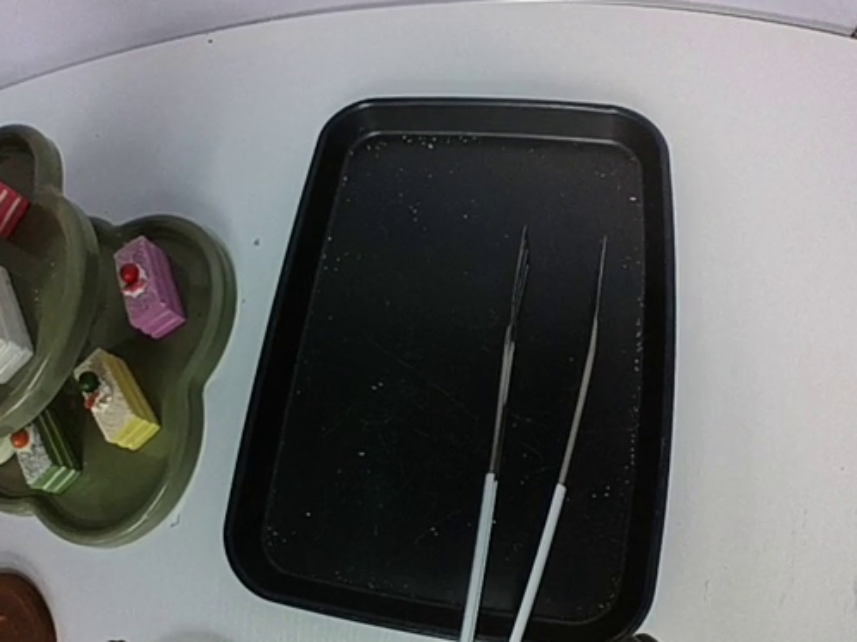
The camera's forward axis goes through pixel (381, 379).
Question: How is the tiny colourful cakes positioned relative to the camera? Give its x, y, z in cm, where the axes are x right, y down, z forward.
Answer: (-15.5, -6.0, 37.4)

